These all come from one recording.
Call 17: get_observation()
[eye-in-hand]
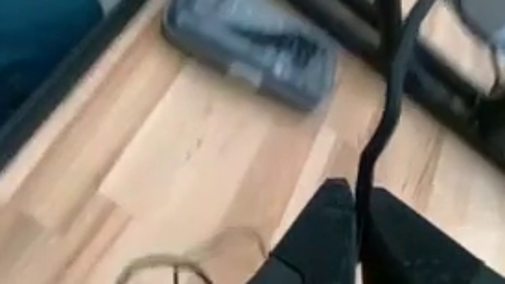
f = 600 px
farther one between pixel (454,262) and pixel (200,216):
Pixel (200,216).
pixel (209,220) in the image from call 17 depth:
0.45 metres.
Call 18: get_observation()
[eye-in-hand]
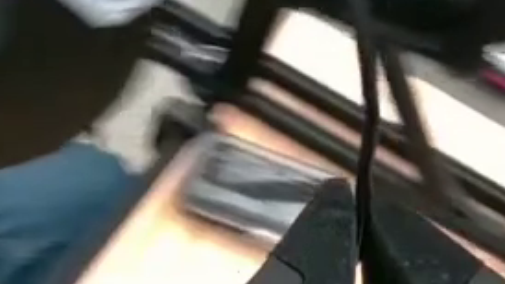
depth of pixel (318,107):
0.59 metres.
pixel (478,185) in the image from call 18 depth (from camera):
0.57 metres.
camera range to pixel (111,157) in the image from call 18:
0.60 metres.
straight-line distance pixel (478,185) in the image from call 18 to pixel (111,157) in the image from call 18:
0.36 metres.
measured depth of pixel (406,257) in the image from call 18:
0.08 metres.
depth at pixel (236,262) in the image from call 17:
0.44 metres.
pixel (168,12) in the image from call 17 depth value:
0.48 metres.
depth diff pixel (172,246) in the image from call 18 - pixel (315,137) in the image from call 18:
-0.09 metres.
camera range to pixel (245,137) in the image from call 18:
0.55 metres.
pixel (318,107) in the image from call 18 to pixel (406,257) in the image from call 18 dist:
0.52 metres.
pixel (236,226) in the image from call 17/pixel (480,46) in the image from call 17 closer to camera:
Pixel (236,226) in the image from call 17.
